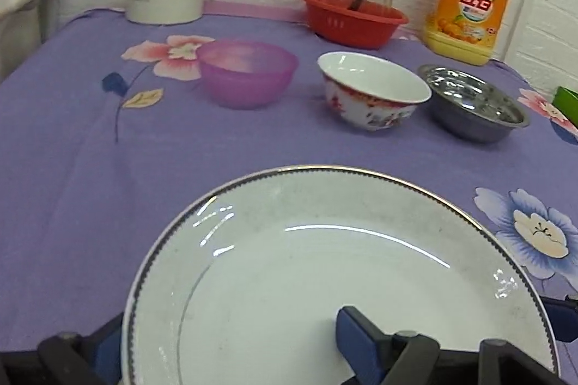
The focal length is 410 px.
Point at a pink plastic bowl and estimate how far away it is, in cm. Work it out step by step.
Pixel: (248, 79)
Endpoints: (200, 72), (293, 77)
Apparent size = √((293 − 200)² + (77 − 72)²) = 93 px
Physical size ≈ 8.4 cm
Distance from the camera = focal length × physical size / apparent size = 410 × 8.4 / 93 = 37.0 cm
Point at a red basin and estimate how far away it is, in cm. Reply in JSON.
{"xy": [352, 25], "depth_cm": 54.1}
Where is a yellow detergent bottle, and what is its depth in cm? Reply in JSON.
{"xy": [470, 5], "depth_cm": 57.6}
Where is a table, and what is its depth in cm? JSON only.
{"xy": [38, 203], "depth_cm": 24.4}
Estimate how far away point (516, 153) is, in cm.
39.7
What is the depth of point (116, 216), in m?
0.246
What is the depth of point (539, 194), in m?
0.339
